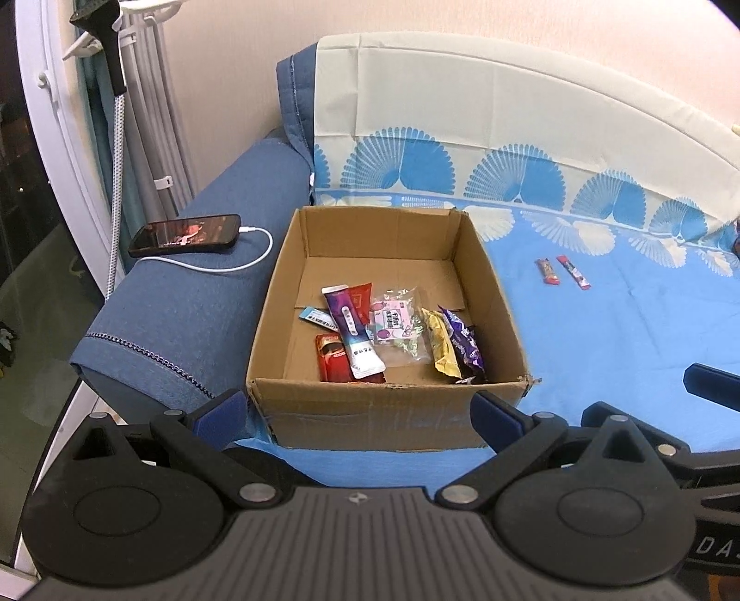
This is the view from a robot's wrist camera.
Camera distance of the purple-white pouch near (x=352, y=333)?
Estimated at 45 centimetres.

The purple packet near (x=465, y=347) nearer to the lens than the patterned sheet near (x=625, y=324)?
Yes

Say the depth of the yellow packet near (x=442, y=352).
Approximately 41 centimetres.

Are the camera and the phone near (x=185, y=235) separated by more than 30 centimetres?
Yes

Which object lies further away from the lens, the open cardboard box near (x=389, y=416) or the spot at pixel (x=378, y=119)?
The spot at pixel (x=378, y=119) is the farther one.

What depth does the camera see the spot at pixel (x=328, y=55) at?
Looks like 61 centimetres.

